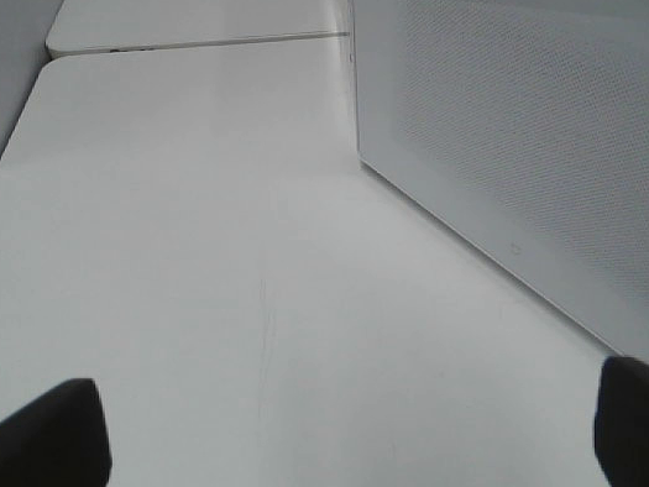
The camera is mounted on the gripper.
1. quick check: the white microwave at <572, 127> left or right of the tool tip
Right.
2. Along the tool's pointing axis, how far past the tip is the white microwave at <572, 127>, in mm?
241 mm.
